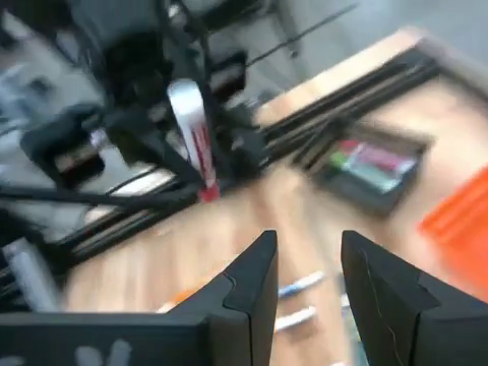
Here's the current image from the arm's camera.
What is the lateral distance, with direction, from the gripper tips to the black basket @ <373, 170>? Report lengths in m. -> Around 0.115 meters right.
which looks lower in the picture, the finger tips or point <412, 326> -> Point <412, 326> is lower in the picture.
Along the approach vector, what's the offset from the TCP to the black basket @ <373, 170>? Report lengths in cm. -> 32.0 centimeters ahead.
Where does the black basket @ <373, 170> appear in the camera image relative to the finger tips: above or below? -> In the camera image, the black basket @ <373, 170> is above the finger tips.
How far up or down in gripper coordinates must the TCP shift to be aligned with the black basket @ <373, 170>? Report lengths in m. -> Go 0.080 meters down.
